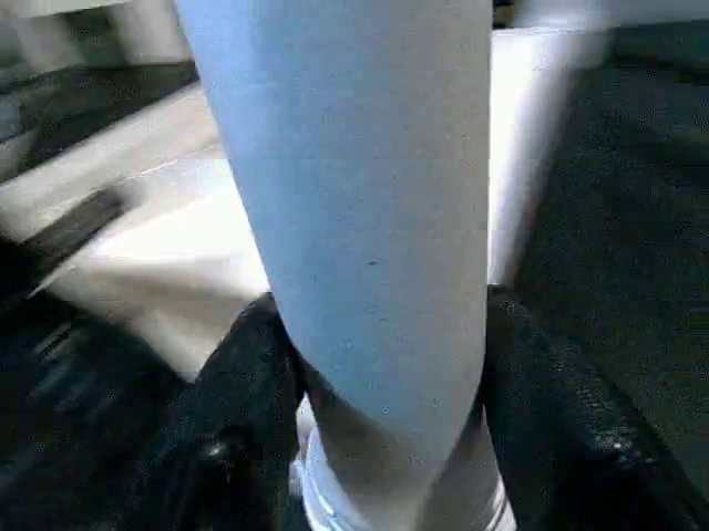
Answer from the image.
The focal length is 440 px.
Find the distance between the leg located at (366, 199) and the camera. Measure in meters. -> 0.059
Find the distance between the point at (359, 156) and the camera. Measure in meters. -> 0.056
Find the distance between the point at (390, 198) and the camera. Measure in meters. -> 0.059
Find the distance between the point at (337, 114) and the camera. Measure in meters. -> 0.053
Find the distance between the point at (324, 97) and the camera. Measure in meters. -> 0.052
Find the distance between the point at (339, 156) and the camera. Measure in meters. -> 0.056
